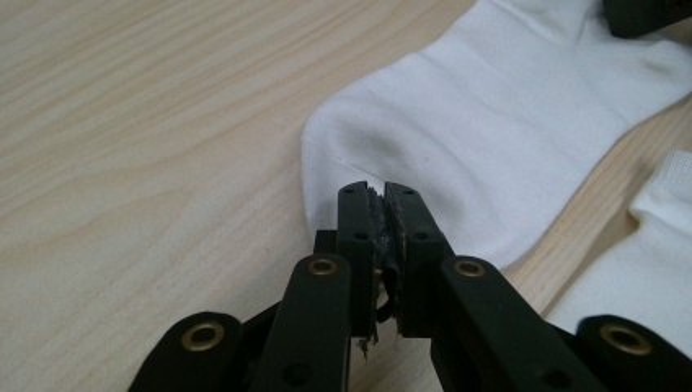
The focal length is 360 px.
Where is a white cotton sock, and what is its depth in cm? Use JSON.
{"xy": [483, 123], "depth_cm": 13.9}
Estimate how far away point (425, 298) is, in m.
0.072
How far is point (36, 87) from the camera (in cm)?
13.1
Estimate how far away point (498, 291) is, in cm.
6.1
